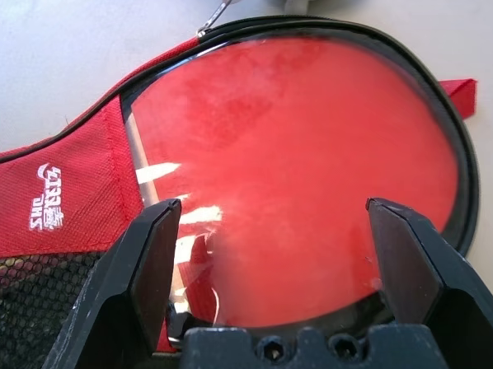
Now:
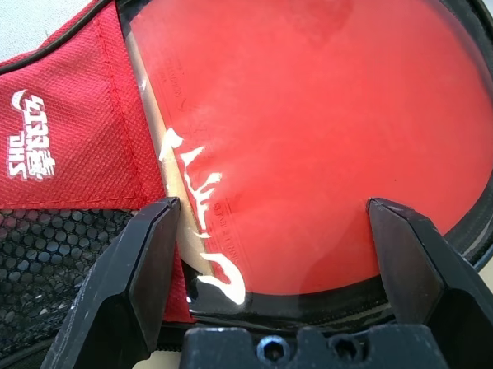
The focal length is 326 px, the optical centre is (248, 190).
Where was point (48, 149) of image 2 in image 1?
[59, 206]
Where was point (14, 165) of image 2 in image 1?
[34, 220]
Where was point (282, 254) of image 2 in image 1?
[247, 285]
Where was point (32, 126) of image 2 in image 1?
[50, 189]
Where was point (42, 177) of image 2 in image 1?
[53, 228]
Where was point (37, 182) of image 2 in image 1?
[49, 232]
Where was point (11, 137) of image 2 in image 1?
[34, 199]
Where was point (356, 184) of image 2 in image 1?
[315, 220]
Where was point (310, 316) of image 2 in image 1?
hidden
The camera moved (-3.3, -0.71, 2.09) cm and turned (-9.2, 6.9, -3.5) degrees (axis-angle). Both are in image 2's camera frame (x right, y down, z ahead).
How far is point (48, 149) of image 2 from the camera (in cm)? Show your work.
In image 1: (59, 206)
Lens distortion: small
Corrected for the turn = (59, 206) rotated by (9.2, -6.9, 3.5) degrees = (1, 139)
Shift in x = 1 - 48 = -47 px
Pixels from centre = 1 - 248 = -247 px
Depth = (focal length * move right - pixels from centre * move ahead) / shift = (326 * (-3.3) - (-247) * 2.09) / (-47) = (-1075.8 - (-516.23)) / (-47) = -559.57 / (-47) = 11.9 cm
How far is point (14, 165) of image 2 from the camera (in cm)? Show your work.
In image 1: (34, 220)
Lens distortion: small
Corrected for the turn = (34, 220) rotated by (9.2, -6.9, 3.5) degrees = (-28, 152)
Shift in x = -28 - 14 = -42 px
Pixels from centre = -28 - 248 = -276 px
Depth = (focal length * move right - pixels from centre * move ahead) / shift = (326 * (-3.3) - (-276) * 2.09) / (-42) = (-1075.8 - (-576.84)) / (-42) = -498.96 / (-42) = 11.9 cm
